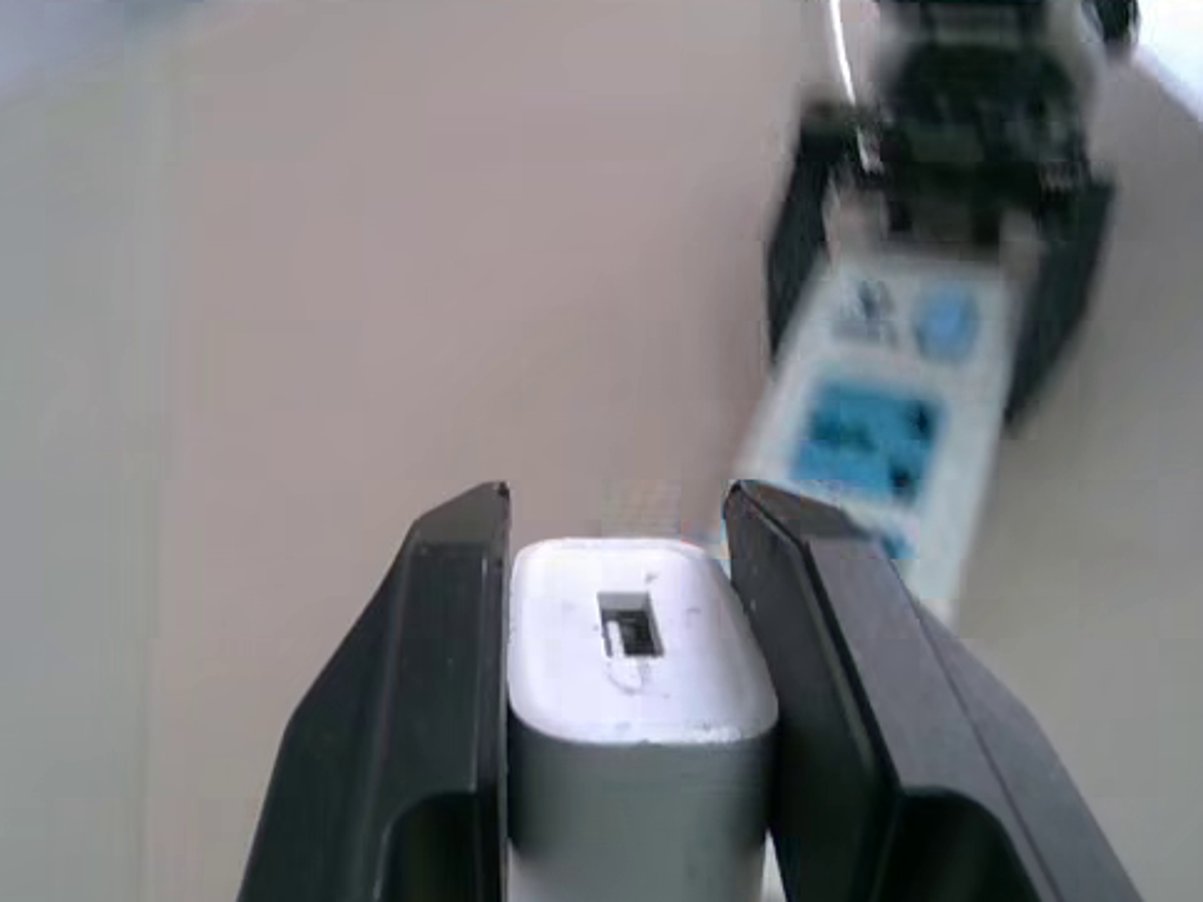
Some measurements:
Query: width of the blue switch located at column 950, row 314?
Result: 1.6 centimetres
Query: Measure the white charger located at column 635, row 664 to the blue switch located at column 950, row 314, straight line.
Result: 21.4 centimetres
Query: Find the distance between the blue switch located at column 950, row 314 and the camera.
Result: 25.8 centimetres
